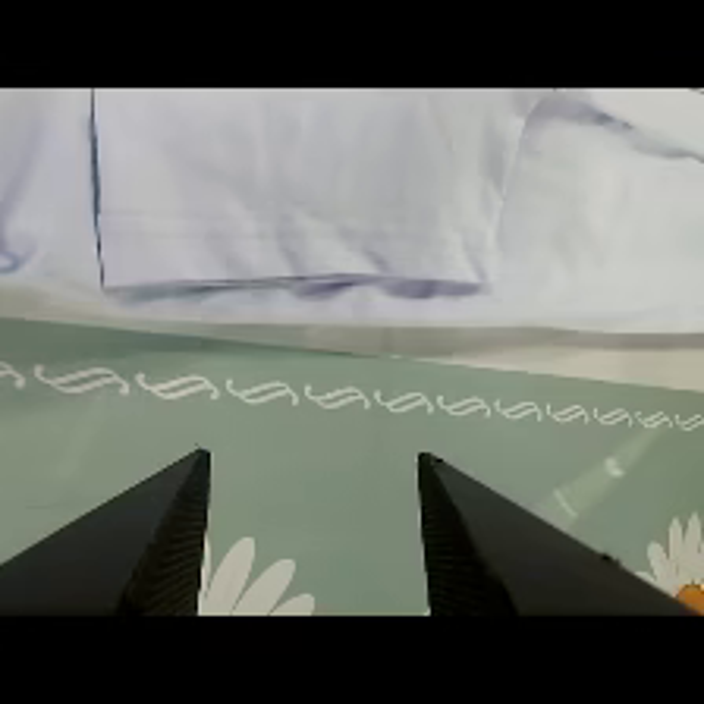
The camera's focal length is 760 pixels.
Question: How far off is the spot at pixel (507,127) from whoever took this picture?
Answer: 35.9 cm.

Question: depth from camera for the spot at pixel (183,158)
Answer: 27.8 cm.

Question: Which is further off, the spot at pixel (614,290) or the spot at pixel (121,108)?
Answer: The spot at pixel (614,290).

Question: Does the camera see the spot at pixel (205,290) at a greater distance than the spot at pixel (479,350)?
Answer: No.

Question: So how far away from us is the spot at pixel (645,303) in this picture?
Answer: 41.5 cm.

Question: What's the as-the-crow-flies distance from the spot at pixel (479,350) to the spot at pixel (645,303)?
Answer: 12.3 cm.

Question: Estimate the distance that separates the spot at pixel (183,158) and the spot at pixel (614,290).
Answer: 24.3 cm.

